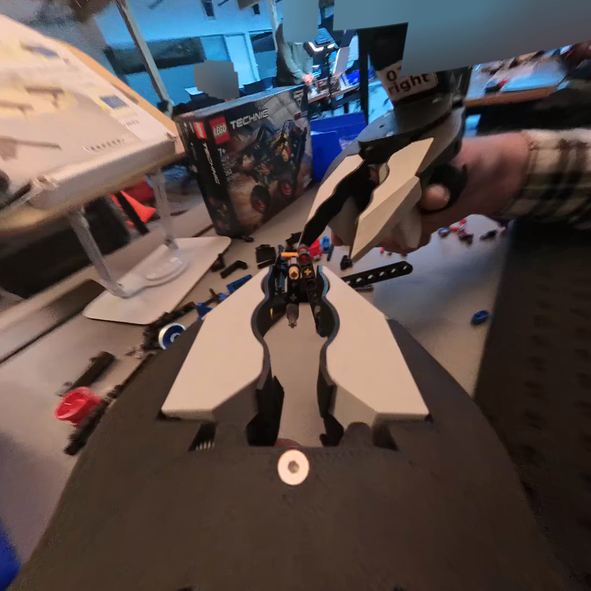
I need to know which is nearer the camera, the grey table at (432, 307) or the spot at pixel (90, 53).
The grey table at (432, 307)

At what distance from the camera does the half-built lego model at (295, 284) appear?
13.7 centimeters

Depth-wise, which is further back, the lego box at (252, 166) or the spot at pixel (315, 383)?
The lego box at (252, 166)

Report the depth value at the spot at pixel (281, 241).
42.7 centimeters

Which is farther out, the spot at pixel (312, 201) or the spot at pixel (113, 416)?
The spot at pixel (312, 201)

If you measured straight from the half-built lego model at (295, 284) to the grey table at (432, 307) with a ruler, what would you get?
18.3 centimeters

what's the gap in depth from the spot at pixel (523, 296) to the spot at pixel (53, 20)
426.1 centimeters

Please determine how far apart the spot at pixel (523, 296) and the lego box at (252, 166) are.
41.0 centimeters

